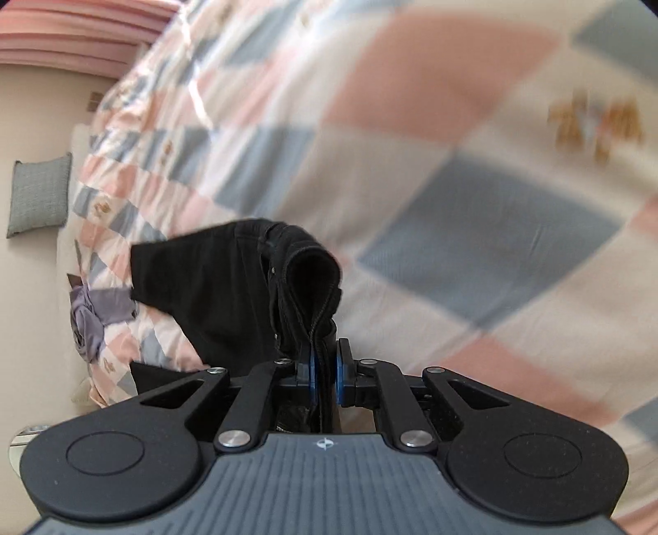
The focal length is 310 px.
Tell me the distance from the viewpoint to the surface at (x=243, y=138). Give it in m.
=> It's about 0.378 metres away.
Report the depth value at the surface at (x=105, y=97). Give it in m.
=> 0.944 metres or so.
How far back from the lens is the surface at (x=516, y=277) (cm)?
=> Maybe 18.8 centimetres.
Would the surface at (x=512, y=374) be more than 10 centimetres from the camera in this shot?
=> yes
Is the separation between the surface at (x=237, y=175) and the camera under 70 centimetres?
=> yes
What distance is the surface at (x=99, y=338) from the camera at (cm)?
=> Somewhere near 85.0 centimetres.
